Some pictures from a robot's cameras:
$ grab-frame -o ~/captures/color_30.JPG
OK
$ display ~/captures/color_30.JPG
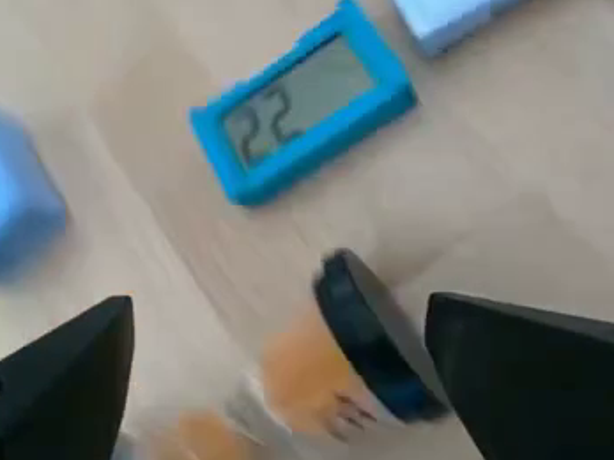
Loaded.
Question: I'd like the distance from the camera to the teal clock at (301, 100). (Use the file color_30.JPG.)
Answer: 174 mm

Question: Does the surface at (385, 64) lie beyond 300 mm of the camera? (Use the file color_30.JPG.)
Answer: no

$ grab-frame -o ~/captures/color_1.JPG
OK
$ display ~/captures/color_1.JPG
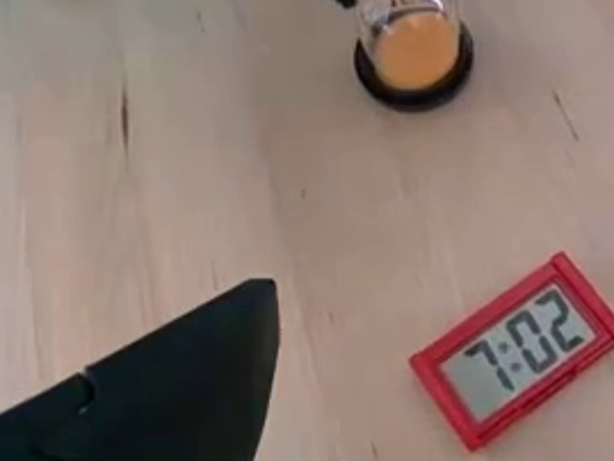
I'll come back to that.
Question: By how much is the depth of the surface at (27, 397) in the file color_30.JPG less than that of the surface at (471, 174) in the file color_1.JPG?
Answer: 204 mm

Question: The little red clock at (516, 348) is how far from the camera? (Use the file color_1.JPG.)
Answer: 232 mm

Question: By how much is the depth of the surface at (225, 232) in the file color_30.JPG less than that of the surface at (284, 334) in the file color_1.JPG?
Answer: 75 mm

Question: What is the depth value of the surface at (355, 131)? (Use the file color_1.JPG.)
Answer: 284 mm

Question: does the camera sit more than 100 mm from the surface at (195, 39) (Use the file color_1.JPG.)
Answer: yes

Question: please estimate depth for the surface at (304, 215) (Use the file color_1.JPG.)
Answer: 277 mm

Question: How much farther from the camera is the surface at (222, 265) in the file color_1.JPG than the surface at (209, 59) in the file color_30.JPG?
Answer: 76 mm

